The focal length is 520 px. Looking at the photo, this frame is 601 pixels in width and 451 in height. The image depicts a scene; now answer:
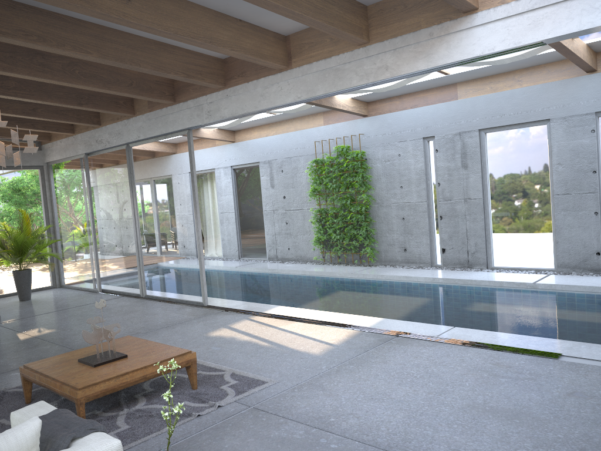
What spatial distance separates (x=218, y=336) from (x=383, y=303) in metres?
2.57

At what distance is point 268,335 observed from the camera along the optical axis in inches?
241

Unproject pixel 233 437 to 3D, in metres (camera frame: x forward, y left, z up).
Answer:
(3.57, 0.46, -1.45)

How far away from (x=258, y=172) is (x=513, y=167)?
6.32 metres

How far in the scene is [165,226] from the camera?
340 inches

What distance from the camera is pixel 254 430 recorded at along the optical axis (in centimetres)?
365

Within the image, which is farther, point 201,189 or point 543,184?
point 201,189

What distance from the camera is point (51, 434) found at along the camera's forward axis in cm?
261

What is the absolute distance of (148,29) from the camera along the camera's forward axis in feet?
16.1

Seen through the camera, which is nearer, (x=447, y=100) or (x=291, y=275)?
(x=447, y=100)

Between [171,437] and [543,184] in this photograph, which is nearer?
[171,437]

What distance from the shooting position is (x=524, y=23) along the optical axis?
4420 mm

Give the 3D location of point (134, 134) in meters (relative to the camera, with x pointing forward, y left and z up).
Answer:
(8.72, 2.78, 1.53)

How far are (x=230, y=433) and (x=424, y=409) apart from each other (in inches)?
54.8

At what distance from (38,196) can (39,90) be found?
4.39 m

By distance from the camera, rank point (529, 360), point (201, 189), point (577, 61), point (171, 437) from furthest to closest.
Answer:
point (201, 189)
point (577, 61)
point (529, 360)
point (171, 437)

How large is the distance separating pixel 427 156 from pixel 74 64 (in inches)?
246

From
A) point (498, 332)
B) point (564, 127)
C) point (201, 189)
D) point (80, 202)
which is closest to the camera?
point (498, 332)

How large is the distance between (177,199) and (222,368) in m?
3.95

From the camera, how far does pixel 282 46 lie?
616 cm

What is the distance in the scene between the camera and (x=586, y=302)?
21.9 ft

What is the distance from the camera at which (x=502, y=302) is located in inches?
277

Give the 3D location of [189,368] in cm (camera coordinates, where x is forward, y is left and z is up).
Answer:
(448, 95, -123)
